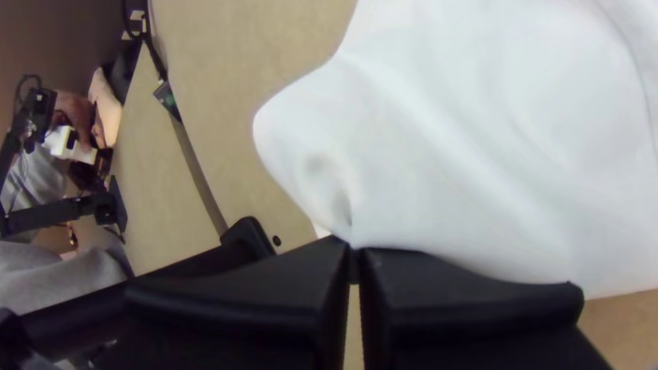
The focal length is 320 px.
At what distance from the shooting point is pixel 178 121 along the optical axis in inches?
10.26

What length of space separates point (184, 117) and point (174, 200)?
0.09 metres

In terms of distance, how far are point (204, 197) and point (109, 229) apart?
455 millimetres

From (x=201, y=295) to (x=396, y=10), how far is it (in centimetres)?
12.3

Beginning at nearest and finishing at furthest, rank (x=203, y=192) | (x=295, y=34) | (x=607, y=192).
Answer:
(x=607, y=192)
(x=295, y=34)
(x=203, y=192)

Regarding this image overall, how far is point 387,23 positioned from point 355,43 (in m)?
0.02

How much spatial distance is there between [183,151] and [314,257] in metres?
0.22

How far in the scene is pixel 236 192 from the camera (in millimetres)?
213

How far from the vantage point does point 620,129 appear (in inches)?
3.05

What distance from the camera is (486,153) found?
0.315ft

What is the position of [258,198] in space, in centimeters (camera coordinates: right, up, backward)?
(-4.4, -0.9, -19.9)

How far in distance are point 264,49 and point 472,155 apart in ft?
0.43

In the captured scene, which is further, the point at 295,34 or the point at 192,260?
the point at 192,260

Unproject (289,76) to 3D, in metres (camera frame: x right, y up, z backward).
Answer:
(-0.022, 0.057, -0.164)

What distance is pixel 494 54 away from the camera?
0.09m

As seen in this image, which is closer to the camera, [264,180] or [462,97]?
[462,97]

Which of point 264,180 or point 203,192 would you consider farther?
point 203,192

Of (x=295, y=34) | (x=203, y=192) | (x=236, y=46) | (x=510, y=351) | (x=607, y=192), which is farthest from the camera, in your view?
(x=203, y=192)

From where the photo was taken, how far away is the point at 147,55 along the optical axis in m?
0.28

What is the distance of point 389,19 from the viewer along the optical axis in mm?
118

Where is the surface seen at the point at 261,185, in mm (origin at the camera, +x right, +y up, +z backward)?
(-41, -1, -195)

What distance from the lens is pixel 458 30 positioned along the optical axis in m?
0.10

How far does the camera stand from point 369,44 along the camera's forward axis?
0.13 m
